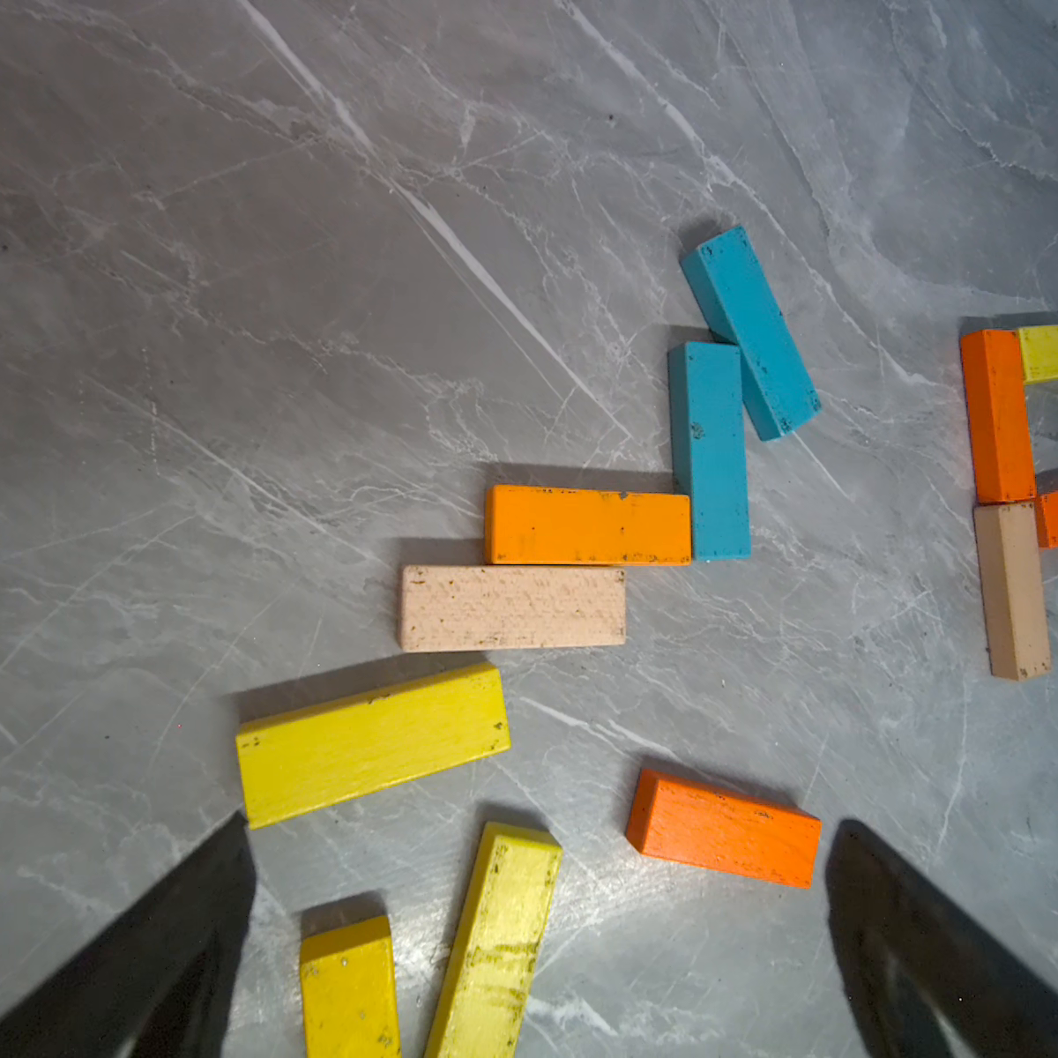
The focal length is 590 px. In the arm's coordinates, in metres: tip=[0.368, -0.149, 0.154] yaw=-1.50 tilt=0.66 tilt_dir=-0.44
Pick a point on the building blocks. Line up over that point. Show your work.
Building blocks: at (512, 608)
Where the gripper would land: (425, 709)
Error right in the picture ≈ 0.031 m
Error up in the picture ≈ 0.033 m
Picture right, in the arm's axes = (cos(yaw), sin(yaw)) = (cos(-1.50), sin(-1.50)) = (0.071, -0.997)
Picture up, in the arm's axes = (-sin(yaw), cos(yaw)) = (0.997, 0.071)
Move = error right * picture right + error up * picture up = 0.031 * (0.071, -0.997) + 0.033 * (0.997, 0.071) = (0.035, -0.029) m
Target = tip + move = (0.368, -0.149) + (0.035, -0.029) = (0.403, -0.178) m
Length of the move = sqrt(0.035^2 + (-0.029)^2) = 0.045 m
Lined up to begin with (within 0.02 m)? 0.045 >= 0.02, so no
